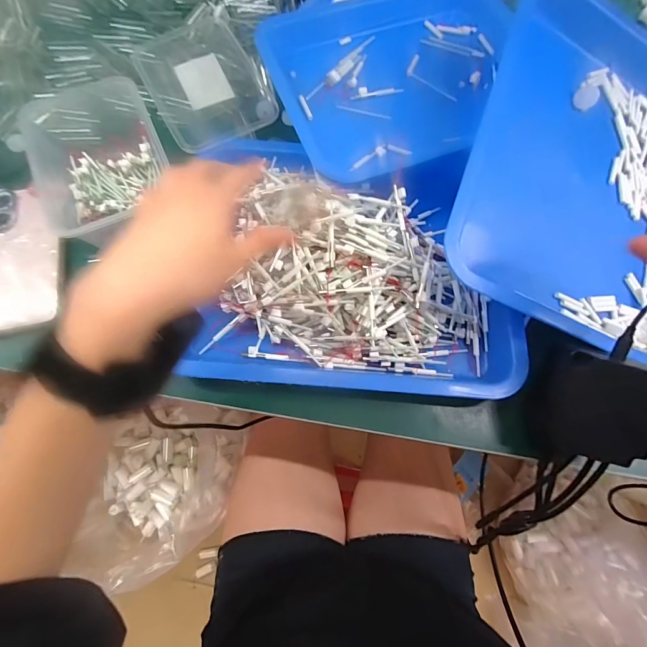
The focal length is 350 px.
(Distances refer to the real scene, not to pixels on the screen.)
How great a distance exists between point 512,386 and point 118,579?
55.4 centimetres

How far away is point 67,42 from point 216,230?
48.5 centimetres

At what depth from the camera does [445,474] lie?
1.715 feet

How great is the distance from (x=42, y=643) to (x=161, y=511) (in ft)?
1.743

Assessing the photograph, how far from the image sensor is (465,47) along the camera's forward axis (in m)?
0.413

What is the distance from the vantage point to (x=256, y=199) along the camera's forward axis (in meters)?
0.349

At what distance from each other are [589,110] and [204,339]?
440 mm

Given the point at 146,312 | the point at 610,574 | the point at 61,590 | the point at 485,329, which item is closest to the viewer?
the point at 146,312

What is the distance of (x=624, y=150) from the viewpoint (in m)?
0.370

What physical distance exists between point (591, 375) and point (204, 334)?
324mm

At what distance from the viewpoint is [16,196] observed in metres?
0.385

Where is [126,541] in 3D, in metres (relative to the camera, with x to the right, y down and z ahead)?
(-0.358, 0.396, 0.639)

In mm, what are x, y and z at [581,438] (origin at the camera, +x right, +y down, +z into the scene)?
(206, 92, 286)

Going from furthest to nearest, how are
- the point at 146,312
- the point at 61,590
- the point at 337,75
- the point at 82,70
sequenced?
the point at 82,70, the point at 337,75, the point at 61,590, the point at 146,312

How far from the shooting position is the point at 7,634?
0.597ft

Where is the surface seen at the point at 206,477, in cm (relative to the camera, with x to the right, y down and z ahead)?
(-23.4, 30.8, 70.3)

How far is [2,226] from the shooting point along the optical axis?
37.2 cm

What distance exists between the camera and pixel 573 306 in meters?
0.338

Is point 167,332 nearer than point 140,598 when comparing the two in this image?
Yes

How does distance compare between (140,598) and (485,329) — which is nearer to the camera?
(485,329)

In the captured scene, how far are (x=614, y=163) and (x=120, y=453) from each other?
93.1cm

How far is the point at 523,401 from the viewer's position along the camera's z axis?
1.039 feet

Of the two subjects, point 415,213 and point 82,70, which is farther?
point 82,70
